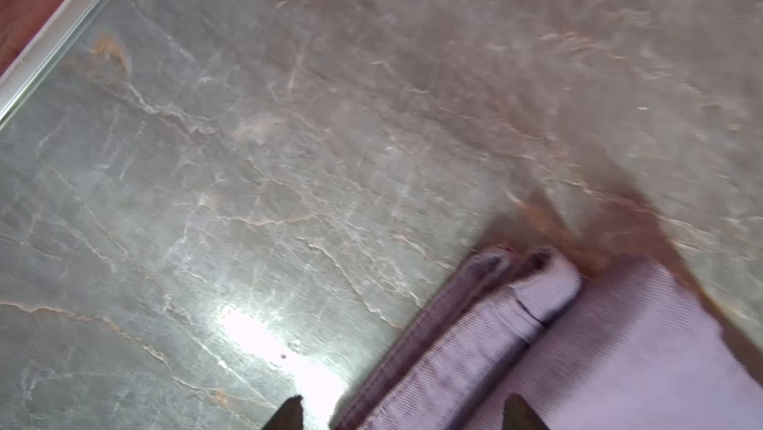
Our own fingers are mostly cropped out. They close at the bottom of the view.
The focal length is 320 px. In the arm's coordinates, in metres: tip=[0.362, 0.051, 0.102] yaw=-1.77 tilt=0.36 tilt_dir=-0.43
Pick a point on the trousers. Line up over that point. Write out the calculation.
Trousers: pixel (444, 382)
Spot straight below the gripper: (386, 303)
Error right in the image ≈ 0.032 m
Error up in the image ≈ -0.039 m
Image right, in the arm's axes = (cos(yaw), sin(yaw)) = (cos(-1.77), sin(-1.77)) = (-0.198, -0.980)
Image up, in the arm's axes = (-sin(yaw), cos(yaw)) = (0.980, -0.198)
Move = error right × image right + error up × image up = 0.032 × (-0.198, -0.980) + (-0.039) × (0.980, -0.198) = (-0.045, -0.024) m
Goal = tip + move = (0.362, 0.051) + (-0.045, -0.024) = (0.317, 0.027) m
Distance to move = √((-0.045)² + (-0.024)²) = 0.051 m
Lined up already (within 0.02 m)? 0.051 ≥ 0.02, so no
